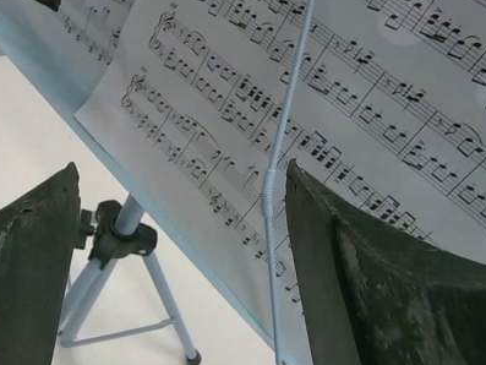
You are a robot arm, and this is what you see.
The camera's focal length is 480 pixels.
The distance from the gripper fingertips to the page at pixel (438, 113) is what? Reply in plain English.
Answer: Distance from the fingertips to the page at pixel (438, 113): 9.9 centimeters.
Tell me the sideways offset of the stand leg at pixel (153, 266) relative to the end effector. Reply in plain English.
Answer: Relative to the jaws, the side-to-side position of the stand leg at pixel (153, 266) is 4.2 centimeters to the left.
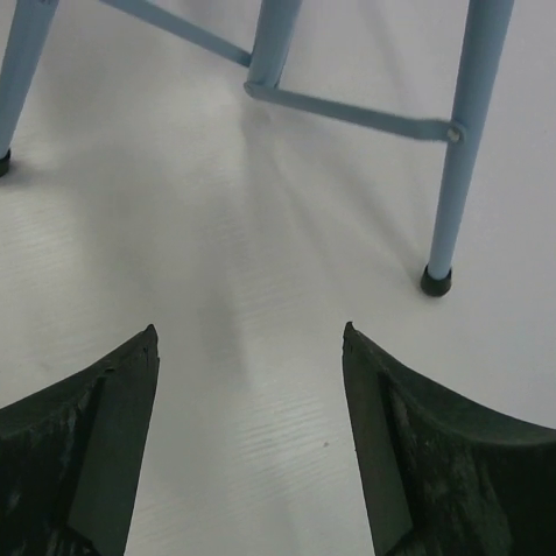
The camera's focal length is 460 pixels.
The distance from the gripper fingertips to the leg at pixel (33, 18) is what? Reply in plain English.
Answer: Distance from the fingertips to the leg at pixel (33, 18): 15.1 centimeters.
